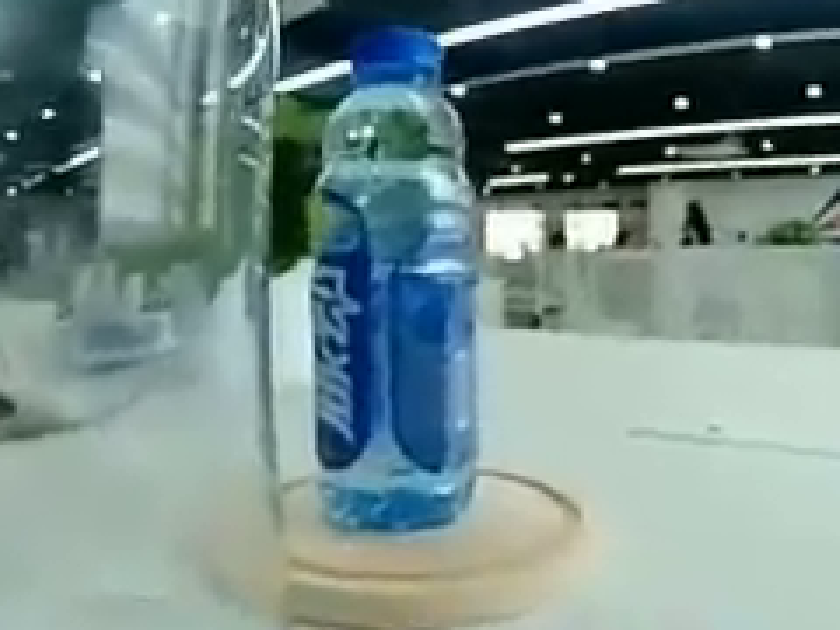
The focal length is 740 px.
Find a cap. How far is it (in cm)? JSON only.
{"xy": [393, 54], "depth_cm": 29.4}
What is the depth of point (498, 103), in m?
5.341
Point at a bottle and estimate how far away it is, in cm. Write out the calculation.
Location: (393, 285)
Edges: (316, 281), (474, 281)
Size in pixels = 474 - 316 = 158 px
True size ≈ 6.3 cm
Depth = focal length * true size / size in pixels = 740 * 6.3 / 158 = 29.5 cm
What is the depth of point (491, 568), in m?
0.251
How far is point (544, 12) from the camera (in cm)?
433.7
